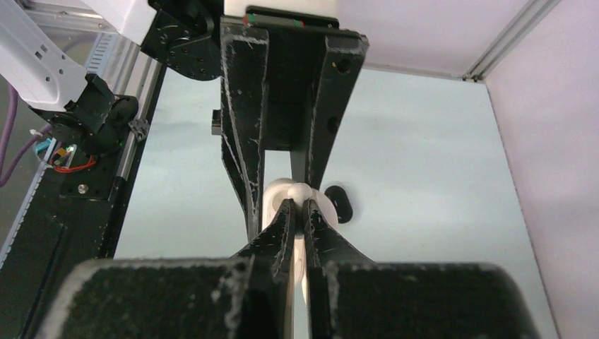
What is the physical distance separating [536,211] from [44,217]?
32.50 inches

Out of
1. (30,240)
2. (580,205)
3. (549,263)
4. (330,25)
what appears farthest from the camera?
(549,263)

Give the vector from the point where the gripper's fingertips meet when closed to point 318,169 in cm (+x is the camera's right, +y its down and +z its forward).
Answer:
(1.0, -1.8, 2.6)

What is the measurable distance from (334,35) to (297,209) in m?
0.088

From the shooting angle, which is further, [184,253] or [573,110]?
[573,110]

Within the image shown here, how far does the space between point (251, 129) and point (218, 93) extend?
475 mm

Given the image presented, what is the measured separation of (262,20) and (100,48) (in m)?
0.621

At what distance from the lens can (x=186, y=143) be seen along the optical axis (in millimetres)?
541

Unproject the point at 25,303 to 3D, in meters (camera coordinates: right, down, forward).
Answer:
(-0.373, 0.179, 0.407)

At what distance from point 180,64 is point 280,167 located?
0.307 m

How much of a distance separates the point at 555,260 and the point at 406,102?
15.34 inches

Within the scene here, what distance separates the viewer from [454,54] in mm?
706

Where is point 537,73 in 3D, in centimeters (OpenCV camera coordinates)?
(45.3, -18.6, 57.7)

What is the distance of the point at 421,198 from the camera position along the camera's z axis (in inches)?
21.95

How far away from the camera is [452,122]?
2.114ft

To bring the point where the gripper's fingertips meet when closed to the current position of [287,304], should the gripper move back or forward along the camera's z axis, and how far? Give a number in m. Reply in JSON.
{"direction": "back", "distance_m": 0.098}

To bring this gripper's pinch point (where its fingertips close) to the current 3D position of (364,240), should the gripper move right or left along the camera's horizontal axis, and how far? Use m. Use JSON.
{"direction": "right", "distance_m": 0.106}

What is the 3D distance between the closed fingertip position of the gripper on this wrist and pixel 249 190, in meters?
0.035

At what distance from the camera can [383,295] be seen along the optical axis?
32 mm

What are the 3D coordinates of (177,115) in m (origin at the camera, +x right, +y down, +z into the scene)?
(-0.232, -0.103, 0.564)

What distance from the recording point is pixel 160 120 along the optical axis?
55.5cm

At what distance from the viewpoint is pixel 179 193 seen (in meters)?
0.503

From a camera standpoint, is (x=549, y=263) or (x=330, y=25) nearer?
(x=330, y=25)

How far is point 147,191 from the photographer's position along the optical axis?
0.497 metres

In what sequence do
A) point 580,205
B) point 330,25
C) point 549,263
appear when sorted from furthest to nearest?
point 549,263 → point 580,205 → point 330,25

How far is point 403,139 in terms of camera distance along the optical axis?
0.608m

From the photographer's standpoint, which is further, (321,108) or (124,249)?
(124,249)
